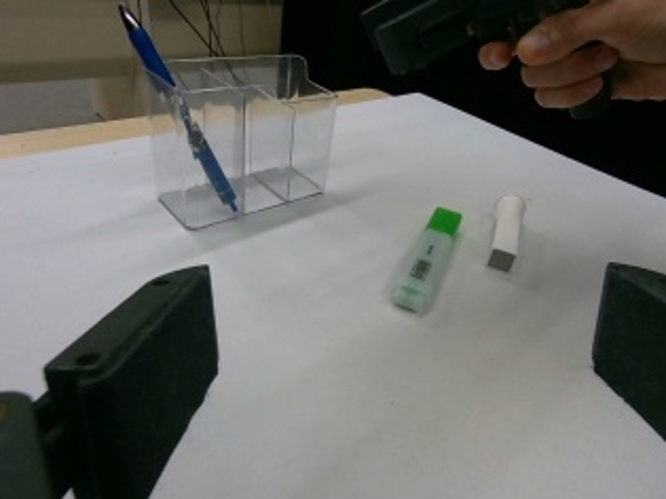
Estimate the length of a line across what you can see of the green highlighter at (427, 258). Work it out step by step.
Actual size ≈ 2.5 cm
Endpoints: (411, 253), (445, 265)
Size in pixels = √((445 − 411)² + (265 − 253)²) = 36 px
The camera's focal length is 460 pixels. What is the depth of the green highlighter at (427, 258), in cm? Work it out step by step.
Depth = focal length × actual size ÷ size in pixels = 460 × 2.5 ÷ 36 = 31.9 cm
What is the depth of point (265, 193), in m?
0.36
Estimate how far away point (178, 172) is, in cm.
30.7
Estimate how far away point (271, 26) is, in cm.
169.7
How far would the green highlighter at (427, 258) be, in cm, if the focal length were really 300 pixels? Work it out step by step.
Depth = focal length × actual size ÷ size in pixels = 300 × 2.5 ÷ 36 = 20.8 cm
